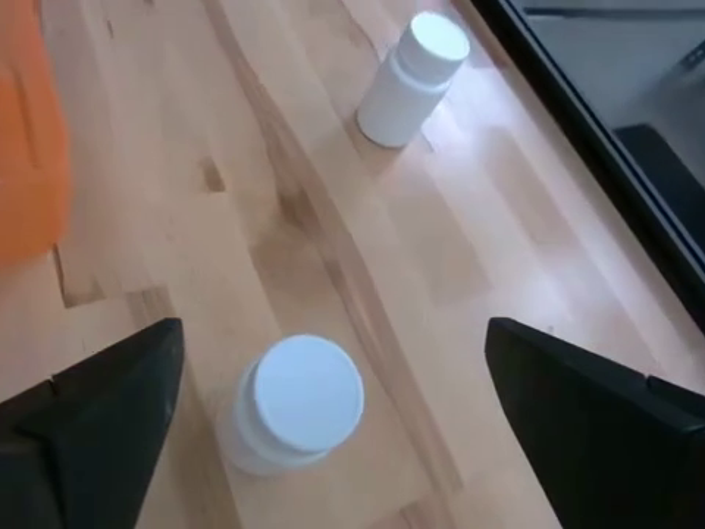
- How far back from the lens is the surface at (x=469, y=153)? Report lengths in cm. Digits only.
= 33
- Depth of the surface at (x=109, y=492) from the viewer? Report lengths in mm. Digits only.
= 69
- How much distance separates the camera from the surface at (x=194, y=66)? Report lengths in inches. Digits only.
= 11
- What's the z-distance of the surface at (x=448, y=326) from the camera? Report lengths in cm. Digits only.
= 26
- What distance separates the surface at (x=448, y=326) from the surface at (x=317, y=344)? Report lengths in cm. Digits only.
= 13
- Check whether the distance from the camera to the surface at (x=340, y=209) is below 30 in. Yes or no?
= Yes
